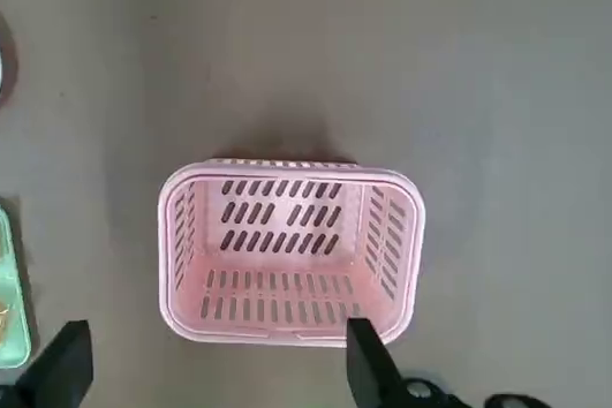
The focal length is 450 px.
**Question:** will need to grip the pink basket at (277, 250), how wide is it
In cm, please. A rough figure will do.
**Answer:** 27 centimetres

